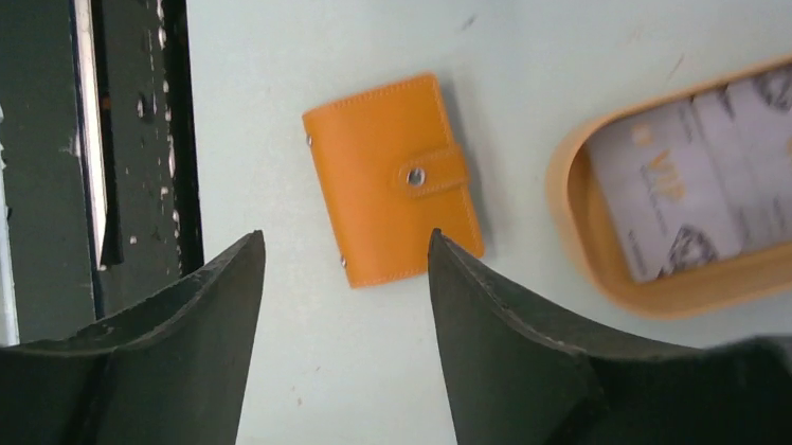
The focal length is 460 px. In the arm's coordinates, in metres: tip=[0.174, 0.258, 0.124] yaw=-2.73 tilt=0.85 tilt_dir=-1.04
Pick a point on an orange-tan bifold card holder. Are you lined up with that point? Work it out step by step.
Orange-tan bifold card holder: pixel (391, 168)
Where the gripper would land if lowered vertically: (371, 213)
Offset right in the image ~ 0.010 m
Offset up in the image ~ 0.024 m
Image right, in the arm's axes = (cos(yaw), sin(yaw)) = (cos(-2.73), sin(-2.73)) = (-0.916, -0.400)
Image up, in the arm's axes = (-sin(yaw), cos(yaw)) = (0.400, -0.916)
Move = offset right * image right + offset up * image up = 0.010 * (-0.916, -0.400) + 0.024 * (0.400, -0.916) = (0.000, -0.026) m
Goal = tip + move = (0.174, 0.258) + (0.000, -0.026) = (0.174, 0.232) m
Distance to move = sqrt(0.000**2 + (-0.026)**2) = 0.026 m
Lined up (within 0.02 m)? 0.026 >= 0.02, so no
